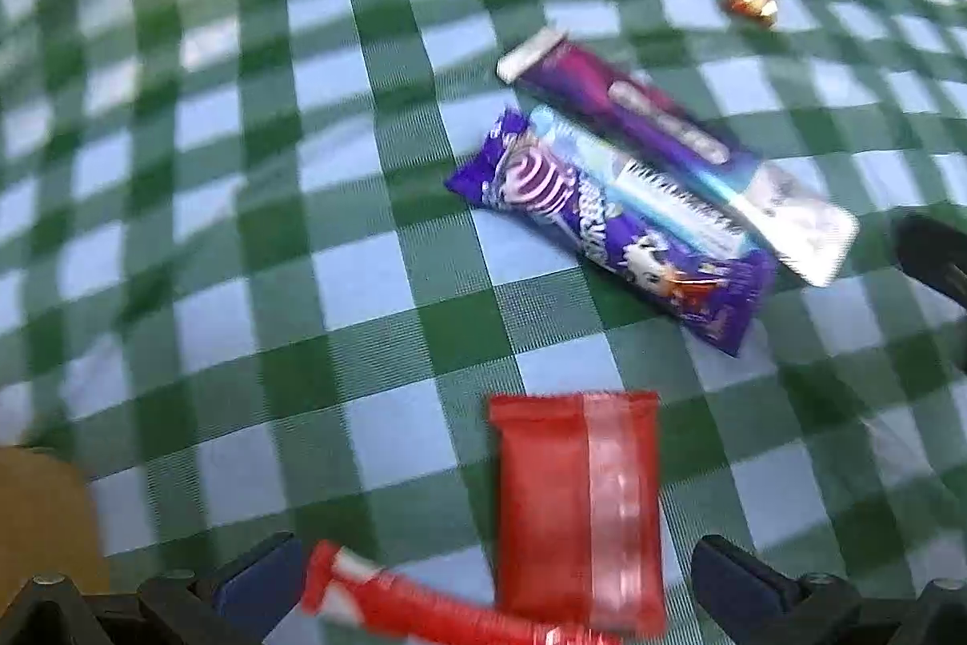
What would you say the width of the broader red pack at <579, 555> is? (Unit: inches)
Around 2.0 in
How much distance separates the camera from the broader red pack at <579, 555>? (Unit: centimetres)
Around 17.7 cm
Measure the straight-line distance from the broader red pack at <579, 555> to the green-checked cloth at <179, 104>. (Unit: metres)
Around 0.265 m
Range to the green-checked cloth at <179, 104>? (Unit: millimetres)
Around 230 mm
